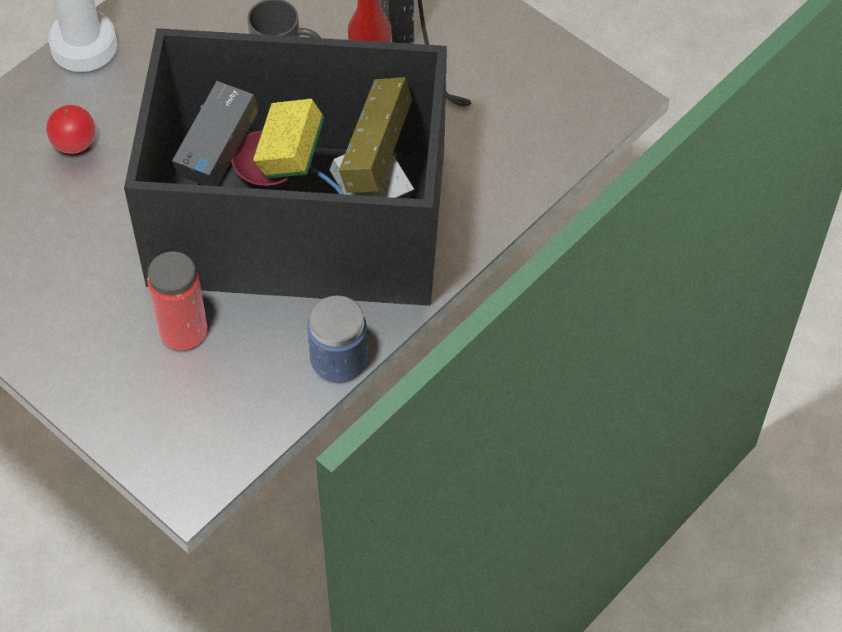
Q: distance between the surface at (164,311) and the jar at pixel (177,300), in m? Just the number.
0.03
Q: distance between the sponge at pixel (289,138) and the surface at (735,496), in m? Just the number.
1.13
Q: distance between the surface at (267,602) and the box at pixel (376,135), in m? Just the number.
0.95
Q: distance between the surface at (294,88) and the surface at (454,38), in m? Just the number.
0.32
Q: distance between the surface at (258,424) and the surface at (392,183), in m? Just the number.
0.35
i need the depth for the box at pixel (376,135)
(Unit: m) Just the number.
2.30
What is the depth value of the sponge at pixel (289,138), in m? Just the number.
2.30
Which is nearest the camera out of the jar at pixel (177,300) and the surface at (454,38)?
jar at pixel (177,300)
